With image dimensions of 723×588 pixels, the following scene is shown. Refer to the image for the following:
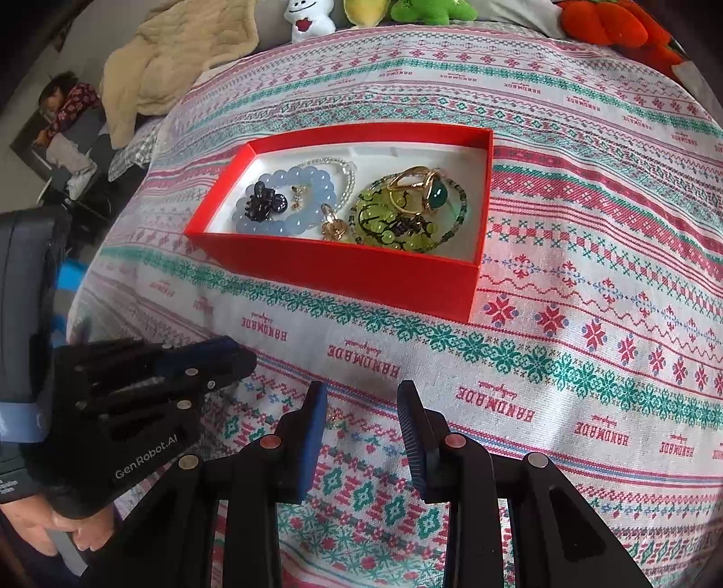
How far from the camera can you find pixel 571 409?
4.30 inches

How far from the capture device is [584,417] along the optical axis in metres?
0.10

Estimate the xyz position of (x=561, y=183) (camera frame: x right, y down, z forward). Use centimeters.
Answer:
(13.9, -9.4, 14.3)

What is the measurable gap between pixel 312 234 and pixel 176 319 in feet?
0.46

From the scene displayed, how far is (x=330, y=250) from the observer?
4.66 inches

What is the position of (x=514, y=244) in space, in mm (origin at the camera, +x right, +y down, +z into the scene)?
(92, -44, 150)

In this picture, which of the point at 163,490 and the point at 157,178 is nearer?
the point at 163,490

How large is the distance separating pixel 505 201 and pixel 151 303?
1.011ft

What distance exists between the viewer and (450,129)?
0.415 ft

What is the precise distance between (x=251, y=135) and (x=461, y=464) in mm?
348

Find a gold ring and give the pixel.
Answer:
[418, 190]

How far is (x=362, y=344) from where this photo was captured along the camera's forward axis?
0.493 feet

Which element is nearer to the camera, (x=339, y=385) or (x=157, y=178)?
(x=339, y=385)

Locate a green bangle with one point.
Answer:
(407, 217)

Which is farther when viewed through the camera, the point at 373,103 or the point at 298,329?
the point at 373,103

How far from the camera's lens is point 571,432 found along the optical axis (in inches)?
4.14

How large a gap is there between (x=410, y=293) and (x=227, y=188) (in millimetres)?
156

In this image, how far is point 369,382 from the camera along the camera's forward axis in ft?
0.47

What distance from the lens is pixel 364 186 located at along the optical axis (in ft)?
0.49
